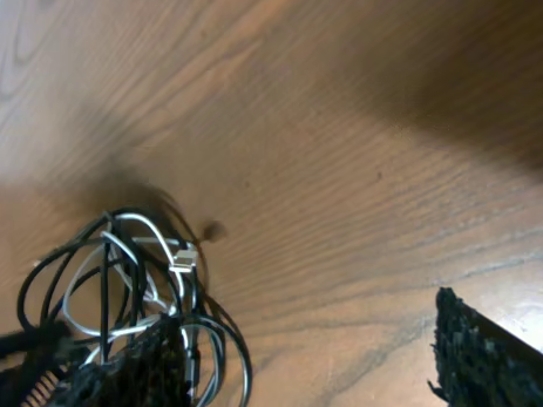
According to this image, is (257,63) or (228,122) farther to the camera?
(228,122)

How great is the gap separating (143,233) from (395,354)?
23.2 centimetres

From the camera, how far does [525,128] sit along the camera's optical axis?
0.466ft

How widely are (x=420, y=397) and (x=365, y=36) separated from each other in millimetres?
179

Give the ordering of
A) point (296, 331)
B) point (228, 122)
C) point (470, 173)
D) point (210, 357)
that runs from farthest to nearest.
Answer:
point (210, 357) → point (228, 122) → point (296, 331) → point (470, 173)

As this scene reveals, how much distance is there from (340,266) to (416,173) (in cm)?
6.6

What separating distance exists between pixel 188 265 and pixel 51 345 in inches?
3.79

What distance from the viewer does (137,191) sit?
0.337 meters

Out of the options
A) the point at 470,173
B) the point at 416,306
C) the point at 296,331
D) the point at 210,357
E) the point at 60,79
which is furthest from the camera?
the point at 60,79

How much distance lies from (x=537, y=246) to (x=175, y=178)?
0.787 ft

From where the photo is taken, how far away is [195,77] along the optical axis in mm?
272

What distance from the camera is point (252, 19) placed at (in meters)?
0.232

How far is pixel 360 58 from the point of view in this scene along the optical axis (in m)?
0.187

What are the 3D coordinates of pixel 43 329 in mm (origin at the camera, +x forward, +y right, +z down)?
(248, -144, 79)

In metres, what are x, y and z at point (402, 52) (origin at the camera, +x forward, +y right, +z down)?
(0.172, 0.061, -0.070)

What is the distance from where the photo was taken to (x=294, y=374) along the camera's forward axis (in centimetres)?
23.5

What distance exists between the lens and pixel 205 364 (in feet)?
0.968

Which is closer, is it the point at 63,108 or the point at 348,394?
the point at 348,394

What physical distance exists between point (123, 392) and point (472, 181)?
0.148m

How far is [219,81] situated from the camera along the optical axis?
0.256 metres

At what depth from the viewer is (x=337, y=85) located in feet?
0.646

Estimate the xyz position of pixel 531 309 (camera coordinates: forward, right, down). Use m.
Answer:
(0.146, 0.105, 0.043)

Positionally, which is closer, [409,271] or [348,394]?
[409,271]
